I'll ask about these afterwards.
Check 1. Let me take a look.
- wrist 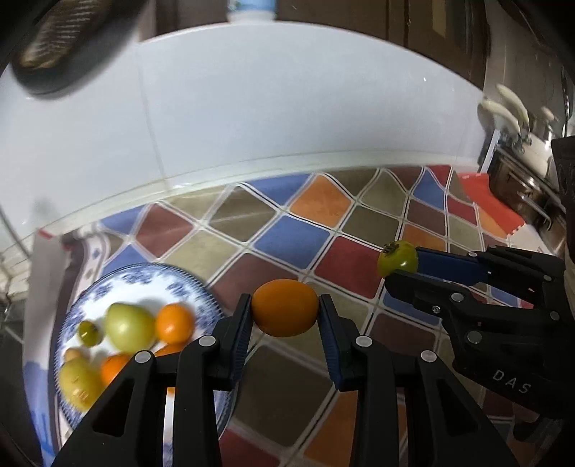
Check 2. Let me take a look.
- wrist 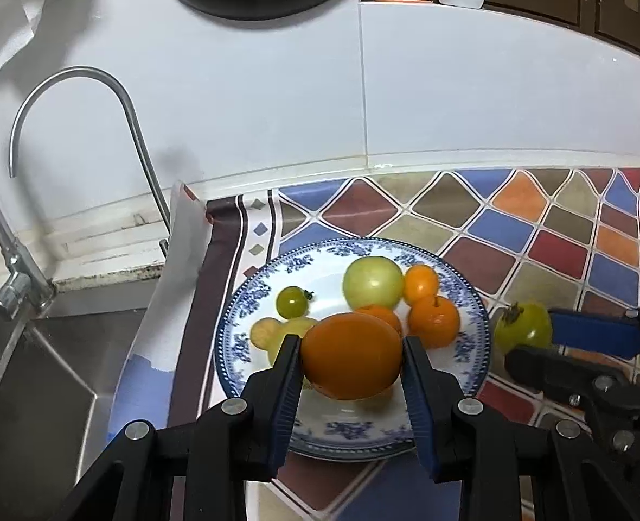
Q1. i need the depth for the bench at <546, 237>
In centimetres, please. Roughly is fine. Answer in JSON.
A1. {"estimate_cm": 33}

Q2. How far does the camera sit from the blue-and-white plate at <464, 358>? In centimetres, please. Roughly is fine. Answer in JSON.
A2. {"estimate_cm": 22}

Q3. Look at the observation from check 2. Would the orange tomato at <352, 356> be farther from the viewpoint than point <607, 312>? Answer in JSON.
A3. {"estimate": false}

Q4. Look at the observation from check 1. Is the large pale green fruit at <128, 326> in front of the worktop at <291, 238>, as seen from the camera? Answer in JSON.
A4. {"estimate": true}

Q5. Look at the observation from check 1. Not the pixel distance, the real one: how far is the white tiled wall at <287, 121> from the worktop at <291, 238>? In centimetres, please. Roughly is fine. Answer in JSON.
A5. {"estimate_cm": 15}

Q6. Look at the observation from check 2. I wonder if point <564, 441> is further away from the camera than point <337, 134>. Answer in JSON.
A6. {"estimate": false}

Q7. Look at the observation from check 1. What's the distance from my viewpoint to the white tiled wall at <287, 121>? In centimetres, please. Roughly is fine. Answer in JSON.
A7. {"estimate_cm": 25}

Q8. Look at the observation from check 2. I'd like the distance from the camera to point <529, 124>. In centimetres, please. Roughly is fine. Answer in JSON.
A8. {"estimate_cm": 36}

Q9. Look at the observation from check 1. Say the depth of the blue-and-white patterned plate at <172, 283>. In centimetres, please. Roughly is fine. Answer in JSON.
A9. {"estimate_cm": 20}

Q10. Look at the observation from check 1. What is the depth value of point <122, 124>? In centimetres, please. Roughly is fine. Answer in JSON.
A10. {"estimate_cm": 18}

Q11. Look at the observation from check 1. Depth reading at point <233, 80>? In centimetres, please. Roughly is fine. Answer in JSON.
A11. {"estimate_cm": 20}

